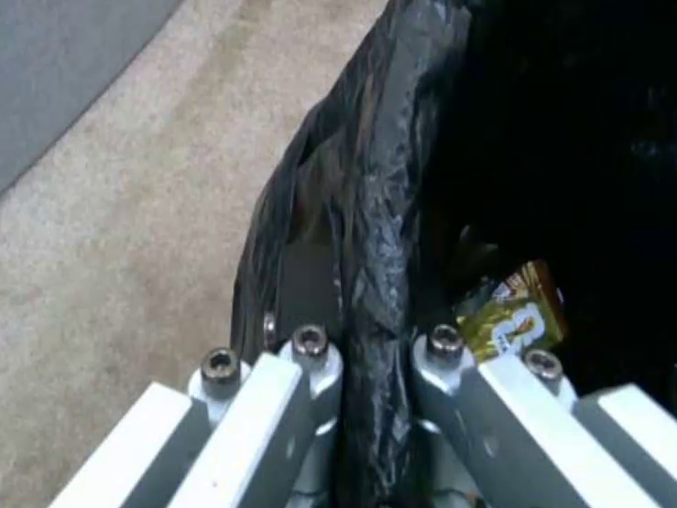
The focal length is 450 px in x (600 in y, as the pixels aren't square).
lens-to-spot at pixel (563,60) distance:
20.4 cm
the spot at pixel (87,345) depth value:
41.4 cm
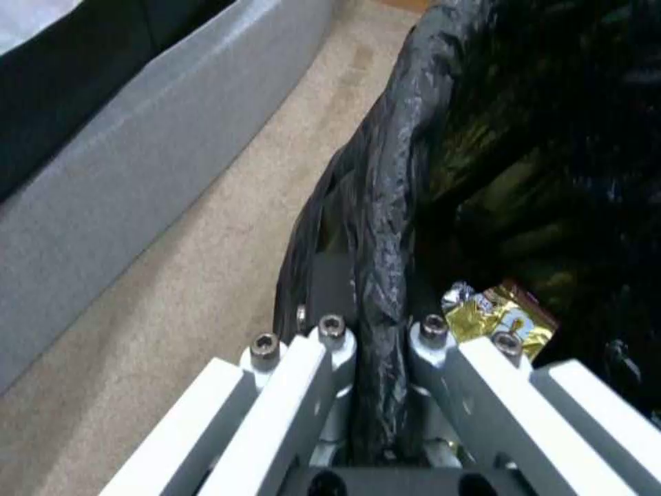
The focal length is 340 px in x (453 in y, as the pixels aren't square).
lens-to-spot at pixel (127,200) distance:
45.5 cm
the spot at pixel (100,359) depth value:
44.1 cm
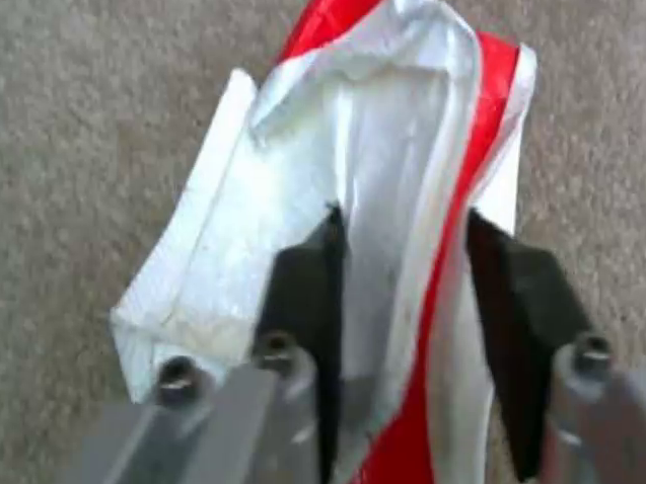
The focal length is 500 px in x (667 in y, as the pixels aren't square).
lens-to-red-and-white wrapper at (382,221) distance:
12.7 cm
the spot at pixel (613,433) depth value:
7.0 cm
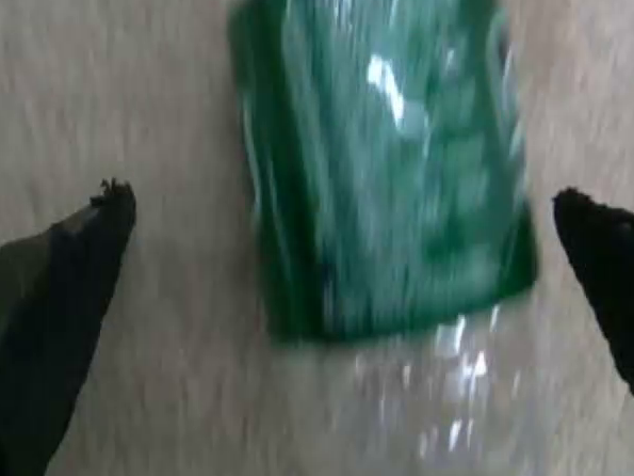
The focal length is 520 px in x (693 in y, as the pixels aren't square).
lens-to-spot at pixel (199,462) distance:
12.7 cm
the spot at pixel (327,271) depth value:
10.4 cm
